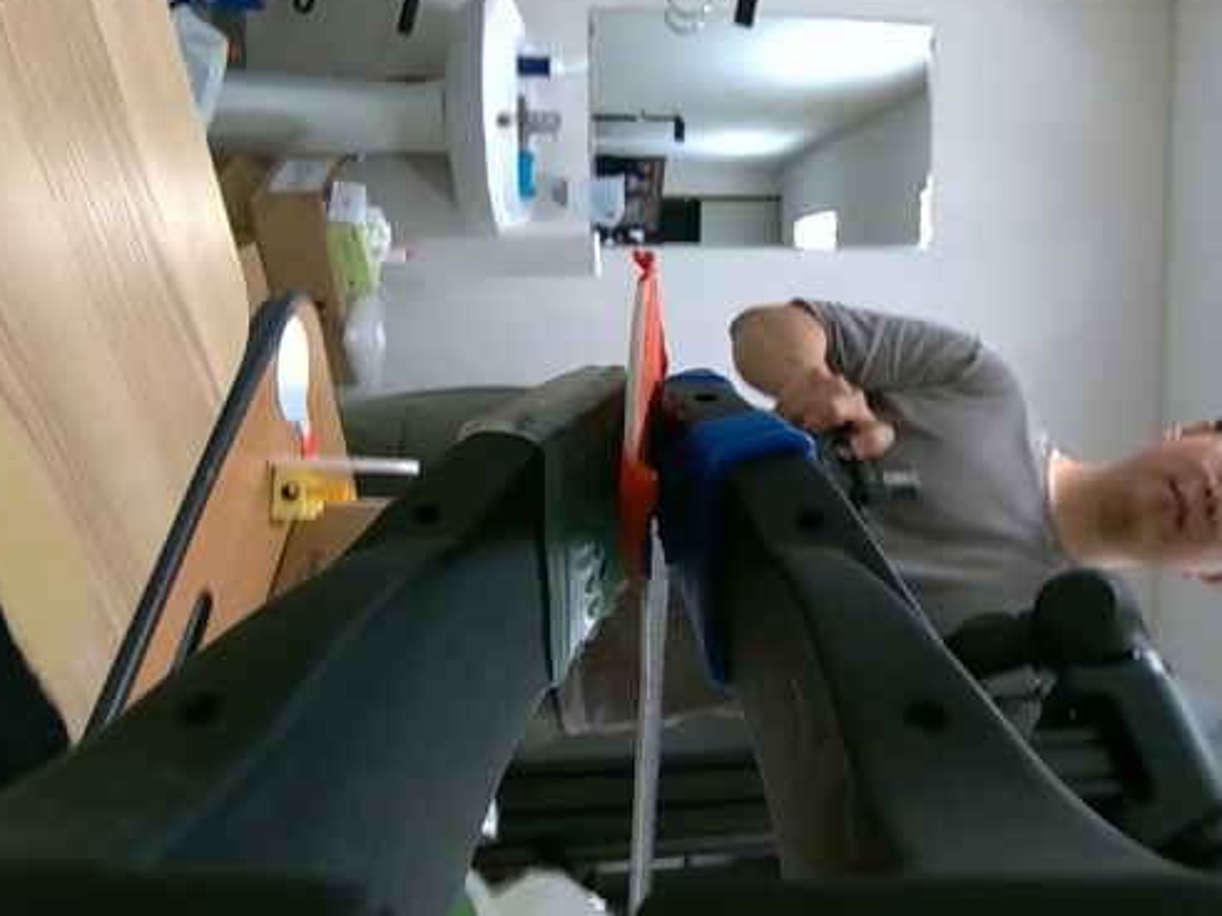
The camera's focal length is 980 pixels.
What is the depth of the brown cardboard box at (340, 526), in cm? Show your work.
Real size ≈ 7.3 cm
Edges: (280, 564), (381, 501)
Size in the image = √((381 − 280)² + (564 − 501)²) = 119 px
Distance from the camera = focal length × real size ÷ size in the image = 980 × 7.3 ÷ 119 = 60.1 cm
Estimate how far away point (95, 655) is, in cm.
39.7
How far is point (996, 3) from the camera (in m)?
2.467
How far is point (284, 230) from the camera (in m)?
1.903
